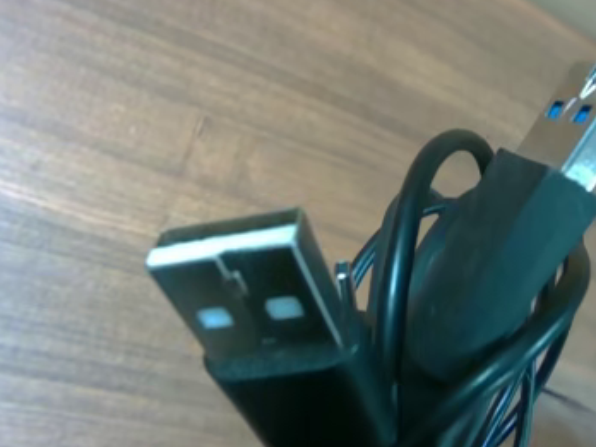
### If I'm looking through this camera, how far away is point (298,417)?
73 millimetres

### What's the range from the camera to point (2,237)?
322 millimetres

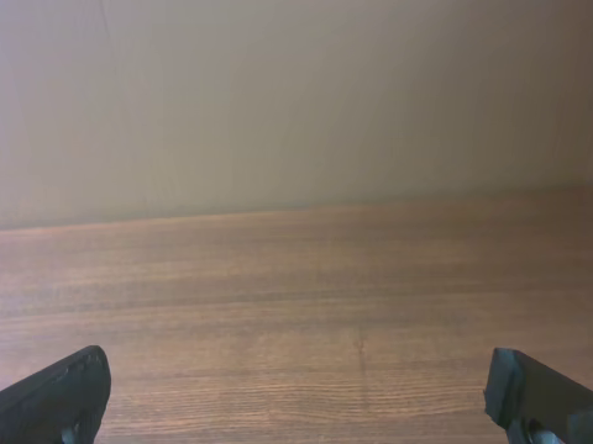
### If I'm looking through this camera, how far away is point (400,149)?
615 millimetres

### What's the range from the camera to point (284,248)?
522 millimetres

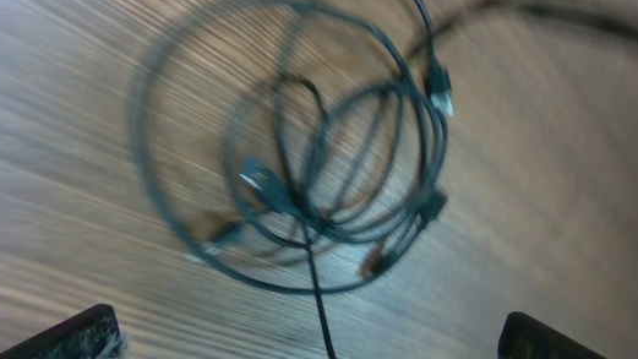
### If I'm looking through this camera, how far away is point (577,30)?
326 millimetres

### What's the range from the camera to point (76,170)?
181 millimetres

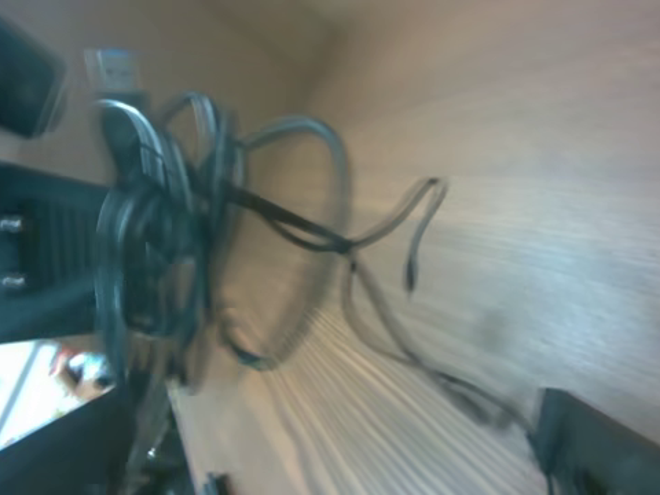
### If I'm looking through this camera, how far away is point (569,142)?
302 millimetres

### What's the range from the camera to point (466,395)?
293 millimetres

